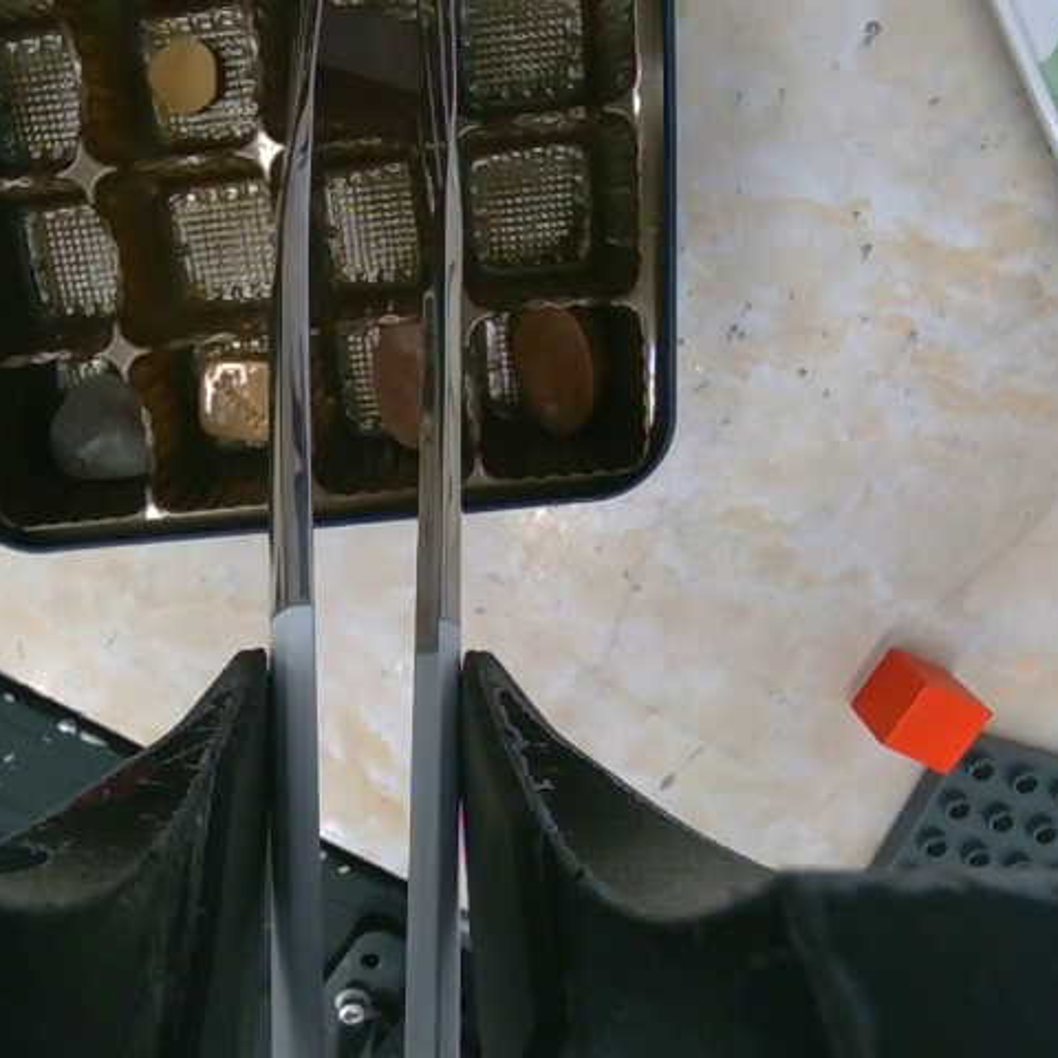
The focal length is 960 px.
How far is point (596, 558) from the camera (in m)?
0.306
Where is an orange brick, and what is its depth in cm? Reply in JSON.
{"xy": [922, 710], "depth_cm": 29.3}
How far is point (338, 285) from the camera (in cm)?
26.4
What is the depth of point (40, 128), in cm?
26.1
